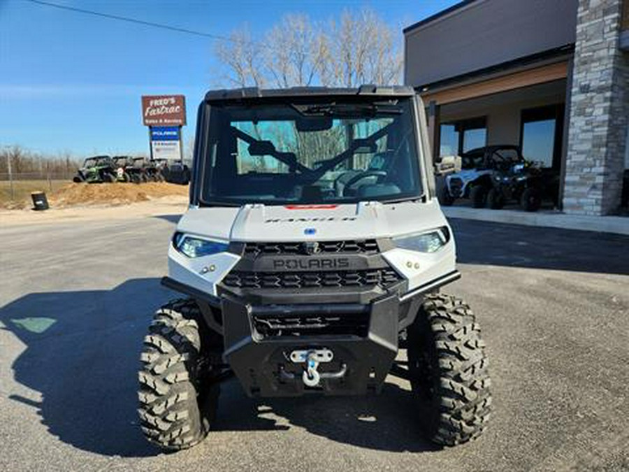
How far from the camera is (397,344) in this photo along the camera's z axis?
250 centimetres

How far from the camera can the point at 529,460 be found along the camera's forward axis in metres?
2.77

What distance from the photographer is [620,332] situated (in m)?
4.75

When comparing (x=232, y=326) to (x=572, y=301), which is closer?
(x=232, y=326)

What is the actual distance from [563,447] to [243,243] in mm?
2218

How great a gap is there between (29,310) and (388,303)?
559 cm

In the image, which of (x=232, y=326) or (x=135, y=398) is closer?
(x=232, y=326)

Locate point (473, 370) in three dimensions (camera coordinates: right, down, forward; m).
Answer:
(0.88, 0.75, 2.72)

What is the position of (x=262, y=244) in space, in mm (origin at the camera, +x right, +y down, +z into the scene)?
(-276, 44, 2594)

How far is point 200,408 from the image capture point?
3.02 metres

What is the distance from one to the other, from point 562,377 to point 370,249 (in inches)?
89.9

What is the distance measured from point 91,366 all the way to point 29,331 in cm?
160

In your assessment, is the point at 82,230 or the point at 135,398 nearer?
the point at 135,398

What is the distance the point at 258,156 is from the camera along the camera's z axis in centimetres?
335

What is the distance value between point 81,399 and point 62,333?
6.03ft

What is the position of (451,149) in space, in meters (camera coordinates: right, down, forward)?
(6.39, -4.05, 22.88)

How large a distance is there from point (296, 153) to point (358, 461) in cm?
197

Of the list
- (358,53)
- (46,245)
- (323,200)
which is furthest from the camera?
(358,53)

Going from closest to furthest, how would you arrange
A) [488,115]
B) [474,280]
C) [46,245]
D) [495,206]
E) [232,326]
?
[232,326]
[474,280]
[46,245]
[495,206]
[488,115]

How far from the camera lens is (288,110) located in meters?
3.25

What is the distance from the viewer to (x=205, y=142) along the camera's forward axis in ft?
10.5

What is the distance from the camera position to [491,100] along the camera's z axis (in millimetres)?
18031

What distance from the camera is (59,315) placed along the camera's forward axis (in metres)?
6.02
